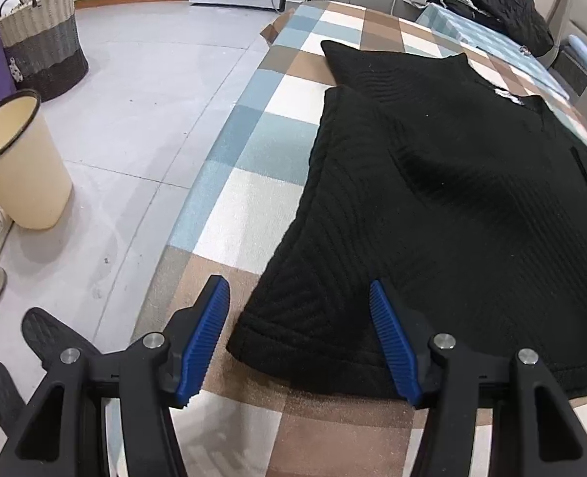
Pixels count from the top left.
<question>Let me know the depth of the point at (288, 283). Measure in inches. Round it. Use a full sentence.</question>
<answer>The camera is separated from the point at (288, 283) by 5 inches.</answer>
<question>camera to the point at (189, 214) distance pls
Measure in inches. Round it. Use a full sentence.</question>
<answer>The point at (189, 214) is at a depth of 7 inches.</answer>
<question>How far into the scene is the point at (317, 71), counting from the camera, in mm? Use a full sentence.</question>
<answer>The point at (317, 71) is at a depth of 296 millimetres.</answer>
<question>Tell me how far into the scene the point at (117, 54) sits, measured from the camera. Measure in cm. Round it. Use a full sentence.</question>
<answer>In this image, the depth of the point at (117, 54) is roughly 117 centimetres.</answer>
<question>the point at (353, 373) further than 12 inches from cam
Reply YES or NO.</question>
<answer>NO</answer>
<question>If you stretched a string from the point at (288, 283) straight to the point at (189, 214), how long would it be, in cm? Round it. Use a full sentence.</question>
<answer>The point at (288, 283) and the point at (189, 214) are 8 centimetres apart.</answer>
